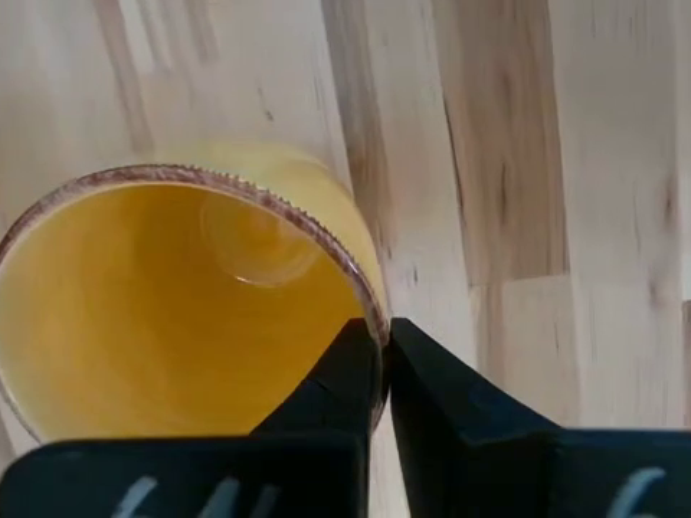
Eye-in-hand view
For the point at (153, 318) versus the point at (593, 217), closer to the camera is the point at (153, 318).
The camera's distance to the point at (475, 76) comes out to 19 cm.
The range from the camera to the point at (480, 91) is 19 cm.
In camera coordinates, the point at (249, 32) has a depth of 20 cm.
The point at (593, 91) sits 18 cm from the camera.
